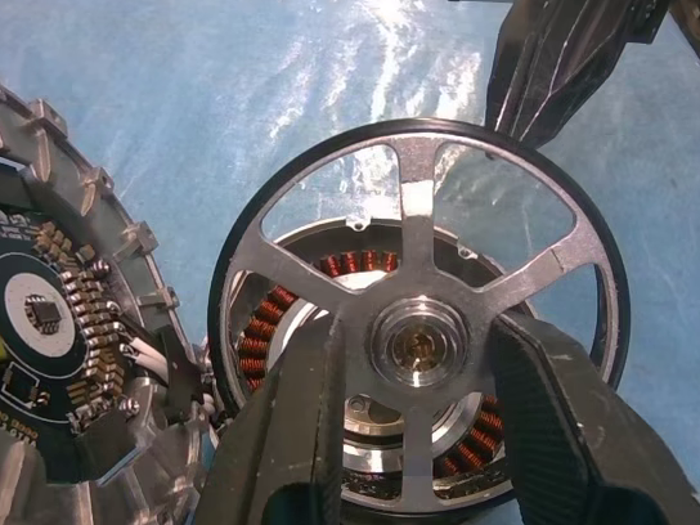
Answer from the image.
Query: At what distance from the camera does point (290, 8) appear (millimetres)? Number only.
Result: 335
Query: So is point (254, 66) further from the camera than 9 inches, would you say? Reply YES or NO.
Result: YES.
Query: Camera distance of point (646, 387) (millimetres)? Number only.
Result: 168
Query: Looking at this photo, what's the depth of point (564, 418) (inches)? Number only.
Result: 2.5
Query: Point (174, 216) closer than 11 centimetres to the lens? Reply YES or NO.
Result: NO.
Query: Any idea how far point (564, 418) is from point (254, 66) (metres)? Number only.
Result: 0.275
